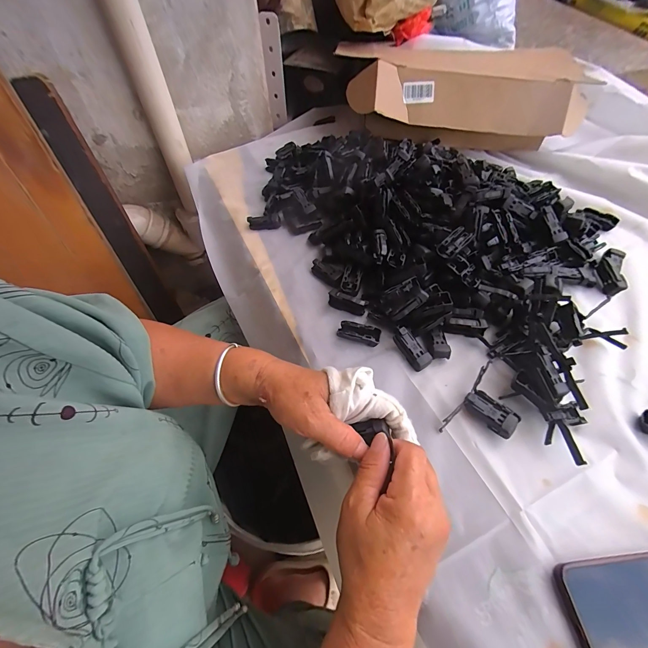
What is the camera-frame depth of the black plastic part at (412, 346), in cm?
35.0
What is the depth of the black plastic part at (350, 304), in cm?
38.7
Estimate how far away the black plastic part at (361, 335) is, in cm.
36.7
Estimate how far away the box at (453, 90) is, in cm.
53.6
